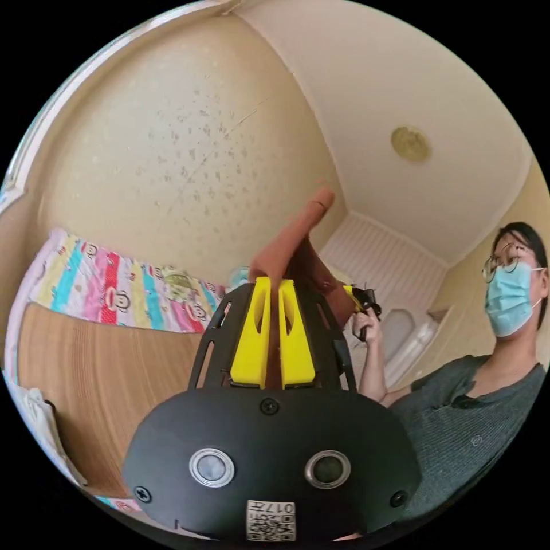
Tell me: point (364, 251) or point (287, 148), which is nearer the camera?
point (287, 148)
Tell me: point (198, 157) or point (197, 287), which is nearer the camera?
point (198, 157)
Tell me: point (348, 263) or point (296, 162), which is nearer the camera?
point (296, 162)
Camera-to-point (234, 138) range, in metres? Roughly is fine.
approx. 1.5 meters
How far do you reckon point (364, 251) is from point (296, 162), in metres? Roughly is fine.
approx. 2.9 meters
